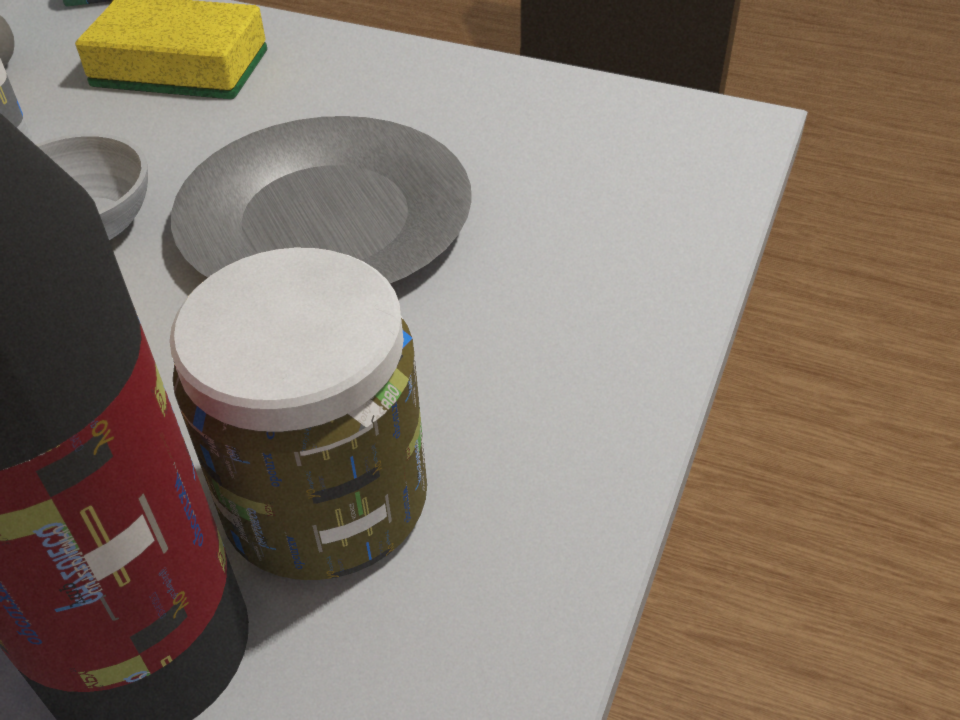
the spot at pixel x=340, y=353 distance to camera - 0.322 meters
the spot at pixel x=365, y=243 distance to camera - 0.515 meters
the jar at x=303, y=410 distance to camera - 0.311 meters
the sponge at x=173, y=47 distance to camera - 0.605 meters
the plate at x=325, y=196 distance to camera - 0.544 meters
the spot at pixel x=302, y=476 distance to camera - 0.329 meters
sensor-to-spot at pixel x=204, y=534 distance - 0.313 meters
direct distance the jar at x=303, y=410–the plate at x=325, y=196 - 0.257 meters
